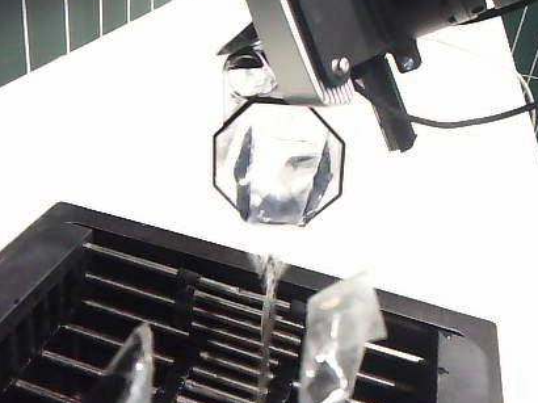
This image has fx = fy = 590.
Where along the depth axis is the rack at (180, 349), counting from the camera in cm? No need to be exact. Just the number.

50

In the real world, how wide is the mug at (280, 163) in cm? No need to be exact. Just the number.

7

